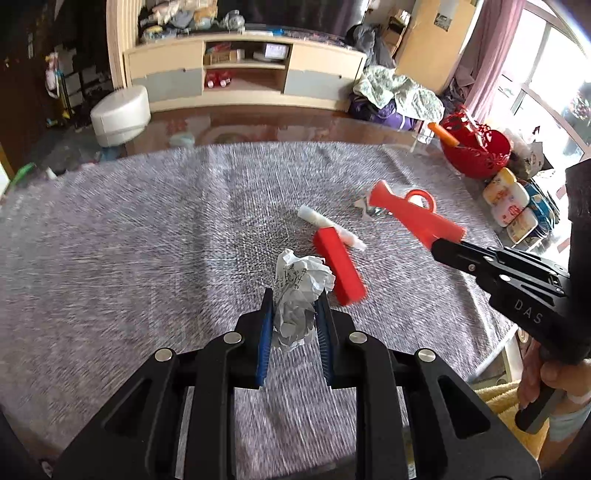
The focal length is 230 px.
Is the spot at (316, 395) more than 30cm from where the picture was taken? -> no
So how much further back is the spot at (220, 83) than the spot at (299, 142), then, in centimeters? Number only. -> 78.9
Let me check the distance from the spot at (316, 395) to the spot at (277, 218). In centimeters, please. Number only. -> 18.2
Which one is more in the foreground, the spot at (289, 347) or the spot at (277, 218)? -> spot at (289, 347)
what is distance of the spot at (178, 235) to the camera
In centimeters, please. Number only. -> 21.4
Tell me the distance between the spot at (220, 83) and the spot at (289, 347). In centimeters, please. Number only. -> 152.7
